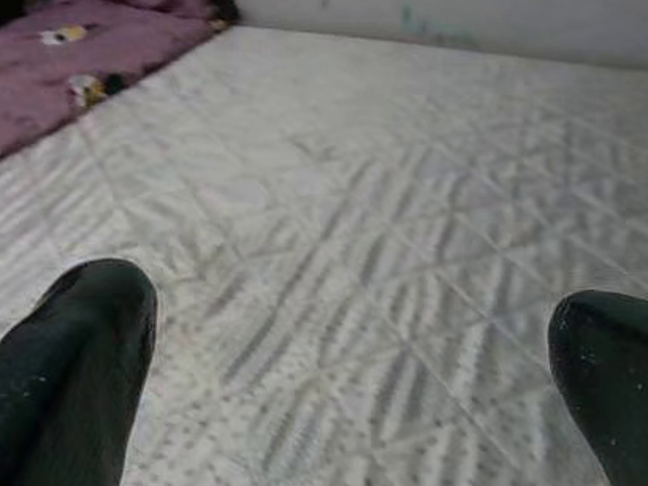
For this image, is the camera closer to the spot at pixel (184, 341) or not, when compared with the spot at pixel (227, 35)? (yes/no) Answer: Yes
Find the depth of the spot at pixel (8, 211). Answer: Roughly 84 centimetres.
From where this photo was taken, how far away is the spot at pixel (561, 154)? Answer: Maybe 98 centimetres.
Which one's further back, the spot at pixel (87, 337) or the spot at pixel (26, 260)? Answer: The spot at pixel (26, 260), by depth.
